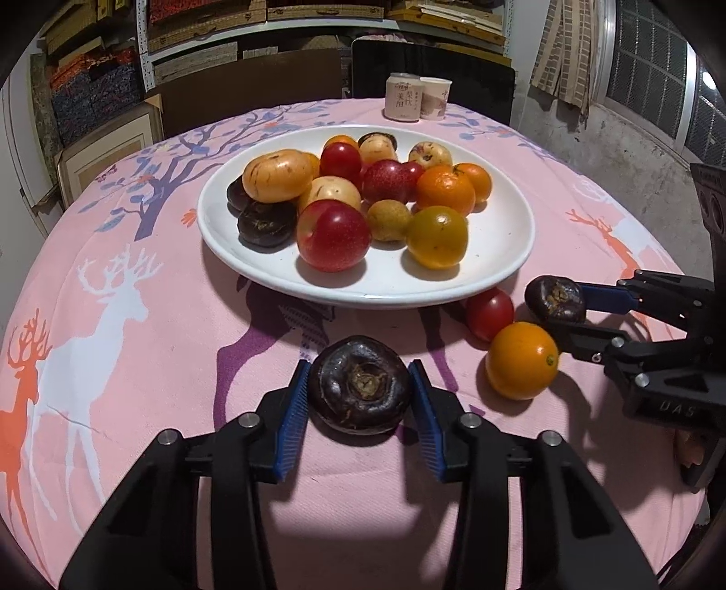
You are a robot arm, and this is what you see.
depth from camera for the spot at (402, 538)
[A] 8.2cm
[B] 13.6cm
A
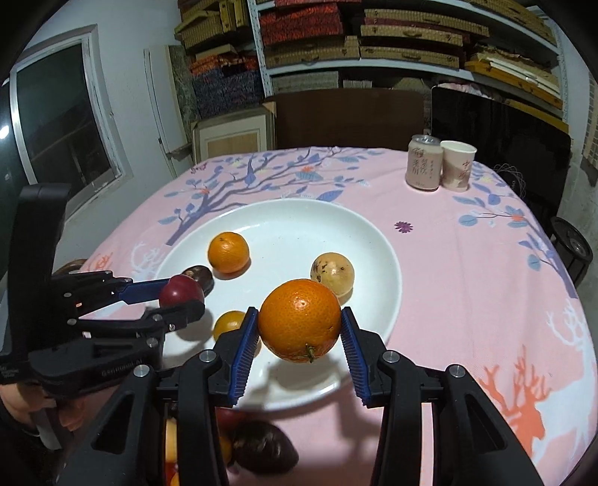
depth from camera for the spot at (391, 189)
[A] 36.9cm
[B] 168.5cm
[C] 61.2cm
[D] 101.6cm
A
